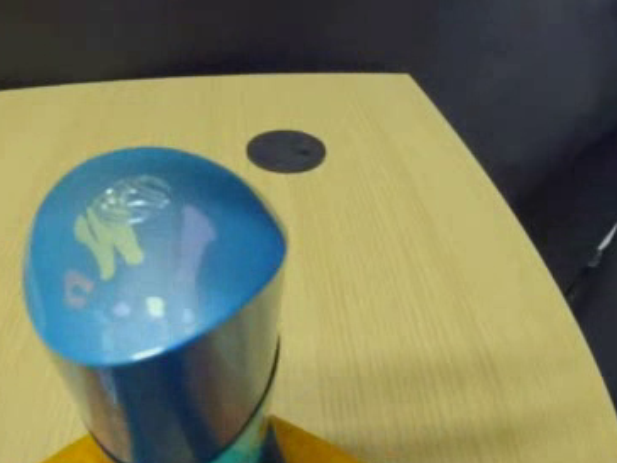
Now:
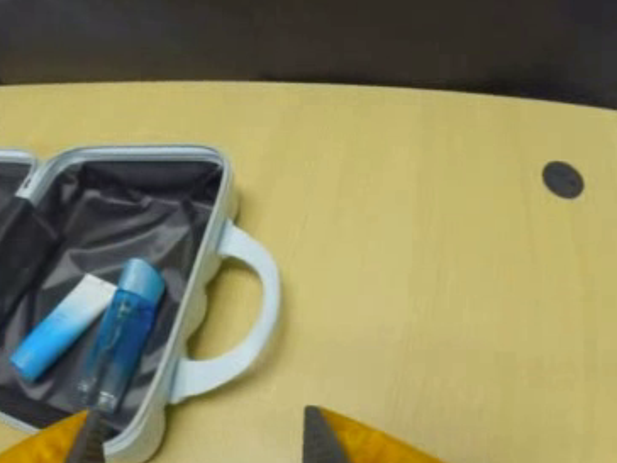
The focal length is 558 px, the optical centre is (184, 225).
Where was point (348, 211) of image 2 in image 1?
out of view
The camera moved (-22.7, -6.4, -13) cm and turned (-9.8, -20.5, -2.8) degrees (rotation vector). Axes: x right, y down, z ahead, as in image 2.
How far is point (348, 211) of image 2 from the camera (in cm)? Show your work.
Match in image 1: out of view, so can't triangulate
Depth by eye: about 55.6 cm
